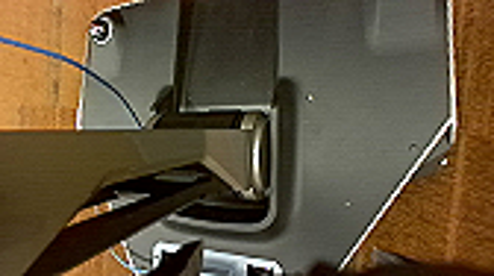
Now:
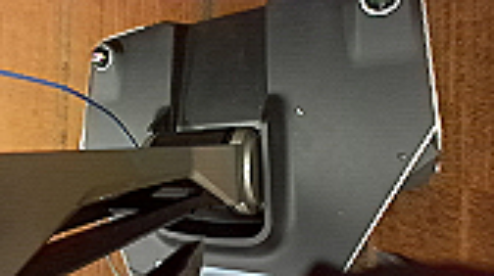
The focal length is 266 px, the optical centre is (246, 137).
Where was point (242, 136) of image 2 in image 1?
[252, 121]
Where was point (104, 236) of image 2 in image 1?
[117, 223]
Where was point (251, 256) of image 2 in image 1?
[255, 242]
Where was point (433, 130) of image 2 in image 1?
[448, 123]
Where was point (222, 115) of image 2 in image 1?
[228, 98]
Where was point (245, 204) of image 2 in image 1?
[253, 189]
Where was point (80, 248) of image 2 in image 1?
[91, 236]
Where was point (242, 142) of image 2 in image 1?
[253, 127]
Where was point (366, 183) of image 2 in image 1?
[375, 174]
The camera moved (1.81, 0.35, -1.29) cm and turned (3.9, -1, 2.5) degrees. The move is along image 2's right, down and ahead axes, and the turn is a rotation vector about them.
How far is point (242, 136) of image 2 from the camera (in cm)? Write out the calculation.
Match in image 1: (252, 121)
Lens distortion: small
Without the rotation = (252, 121) rotated by (-3.9, 1, -2.5) degrees = (256, 139)
Parallax in x = 256 - 242 = 14 px
Pixels from centre = 256 - 246 = 10 px
Depth = (focal length * move right - pixels from centre * move ahead) / parallax = (266 * 1.81 - 10 * (-1.29)) / 14 = (481.46 - (-12.9)) / 14 = 494.36 / 14 = 35.3 cm
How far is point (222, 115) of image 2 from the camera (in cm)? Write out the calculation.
Match in image 1: (228, 98)
Lens distortion: small
Without the rotation = (228, 98) rotated by (-3.9, 1, -2.5) degrees = (232, 117)
Parallax in x = 232 - 222 = 10 px
Pixels from centre = 232 - 246 = -14 px
Depth = (focal length * move right - pixels from centre * move ahead) / parallax = (266 * 1.81 - (-14) * (-1.29)) / 10 = (481.46 - 18.06) / 10 = 463.4 / 10 = 46.3 cm
